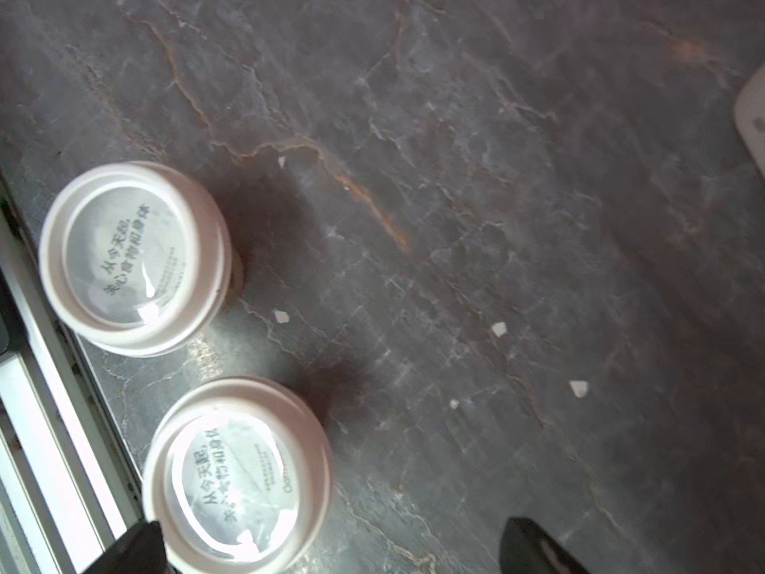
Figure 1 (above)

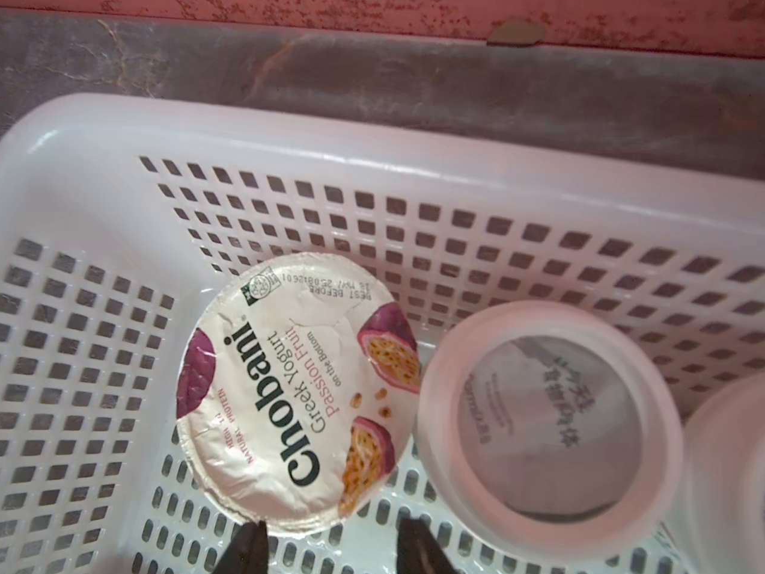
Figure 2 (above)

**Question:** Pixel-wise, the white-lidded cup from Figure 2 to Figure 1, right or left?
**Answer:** left

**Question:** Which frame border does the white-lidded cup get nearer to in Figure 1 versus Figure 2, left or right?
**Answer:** left

